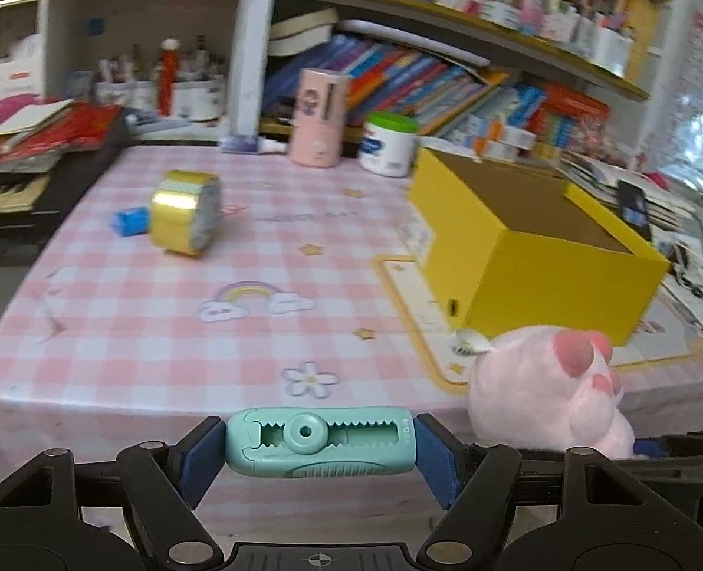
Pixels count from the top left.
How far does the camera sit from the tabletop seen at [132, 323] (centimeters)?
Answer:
Around 33.6 centimeters.
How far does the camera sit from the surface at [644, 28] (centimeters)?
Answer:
Around 79.4 centimeters.
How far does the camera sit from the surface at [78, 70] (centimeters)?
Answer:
Around 77.8 centimeters.
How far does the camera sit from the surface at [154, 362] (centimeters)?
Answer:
Around 30.6 centimeters.
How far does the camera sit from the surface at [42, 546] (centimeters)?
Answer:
Around 4.8 centimeters.
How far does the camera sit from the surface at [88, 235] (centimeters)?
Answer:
Around 43.8 centimeters.
